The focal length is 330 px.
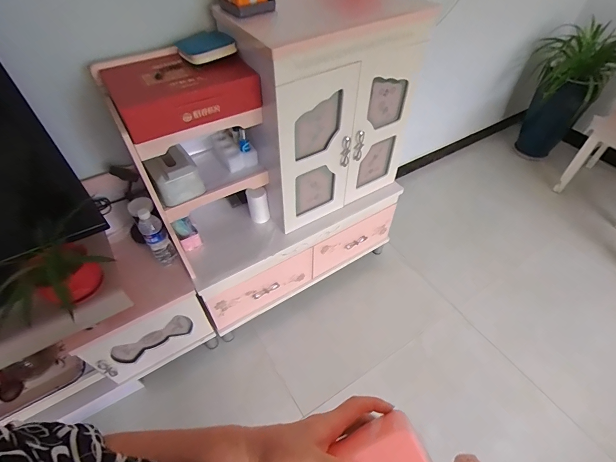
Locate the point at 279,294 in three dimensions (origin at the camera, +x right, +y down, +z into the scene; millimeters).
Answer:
(-115, 260, 1353)

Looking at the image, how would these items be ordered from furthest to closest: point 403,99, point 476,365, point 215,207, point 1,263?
point 476,365 > point 215,207 > point 403,99 > point 1,263

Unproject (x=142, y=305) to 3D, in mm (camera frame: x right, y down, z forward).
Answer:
(-491, 221, 981)

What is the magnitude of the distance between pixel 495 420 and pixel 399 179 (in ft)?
4.239

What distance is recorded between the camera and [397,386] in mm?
1319

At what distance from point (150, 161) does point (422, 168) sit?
1.773 metres

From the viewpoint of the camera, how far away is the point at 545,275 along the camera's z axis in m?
1.745

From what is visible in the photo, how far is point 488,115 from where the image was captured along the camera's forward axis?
2201 mm

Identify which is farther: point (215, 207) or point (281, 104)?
point (215, 207)

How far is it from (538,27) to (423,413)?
213.1cm

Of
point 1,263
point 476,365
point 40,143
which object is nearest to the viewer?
point 40,143

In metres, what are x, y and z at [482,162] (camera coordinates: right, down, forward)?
(1.133, -0.448, 2.149)

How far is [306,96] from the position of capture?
82.6 centimetres

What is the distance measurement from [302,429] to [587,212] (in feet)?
7.237

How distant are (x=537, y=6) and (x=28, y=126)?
7.686 ft

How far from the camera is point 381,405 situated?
1.104 feet

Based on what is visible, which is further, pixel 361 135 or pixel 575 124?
pixel 575 124

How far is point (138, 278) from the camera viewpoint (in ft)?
3.482

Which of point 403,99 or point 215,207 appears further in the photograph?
point 215,207

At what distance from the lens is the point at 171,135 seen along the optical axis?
2.515 feet

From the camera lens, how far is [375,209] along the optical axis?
132.5 cm

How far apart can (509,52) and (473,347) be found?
170.9 cm

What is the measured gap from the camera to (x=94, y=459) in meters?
0.257
